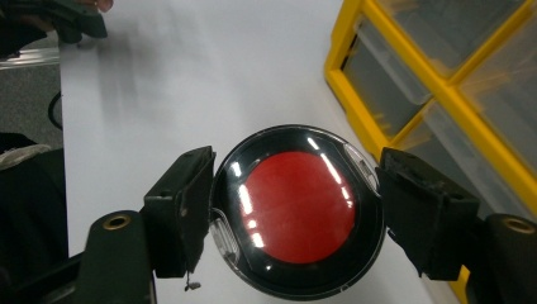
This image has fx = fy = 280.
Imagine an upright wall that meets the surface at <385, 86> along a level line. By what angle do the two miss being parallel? 1 deg
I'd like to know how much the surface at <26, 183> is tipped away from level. 28 deg
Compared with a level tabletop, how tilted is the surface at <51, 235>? 19 deg
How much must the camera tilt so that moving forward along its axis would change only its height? 30 deg
